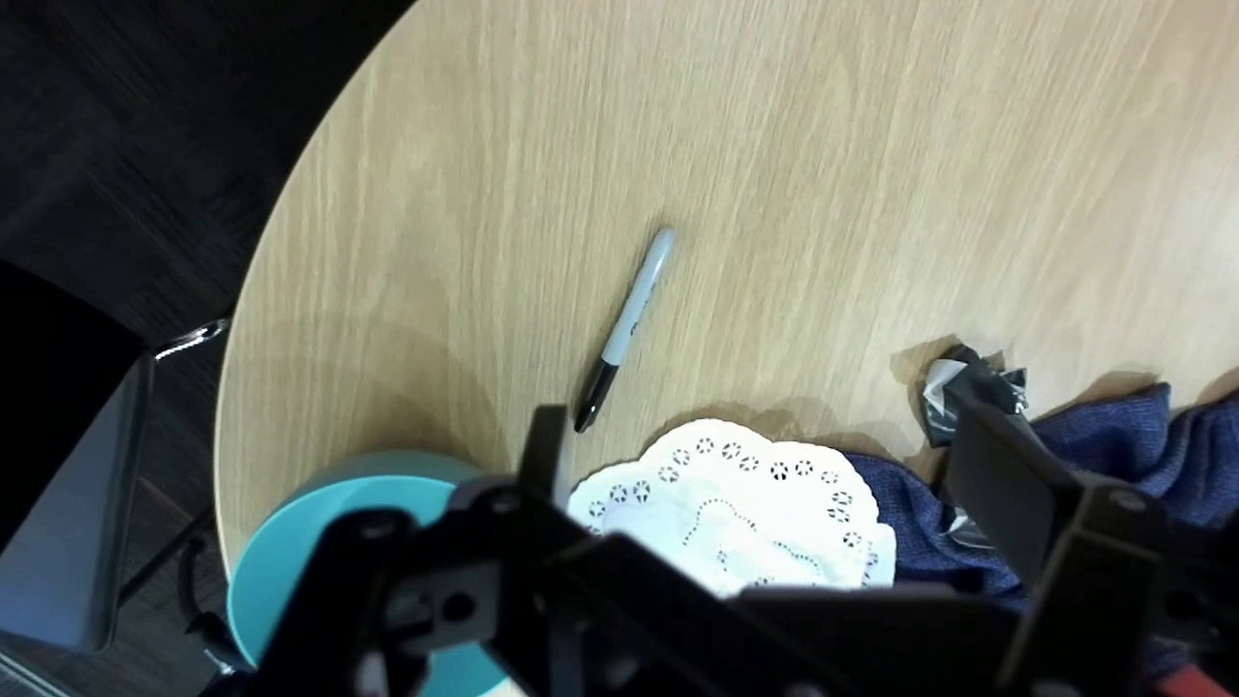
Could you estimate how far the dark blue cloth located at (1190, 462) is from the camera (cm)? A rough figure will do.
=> 49
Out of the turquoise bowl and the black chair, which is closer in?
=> turquoise bowl
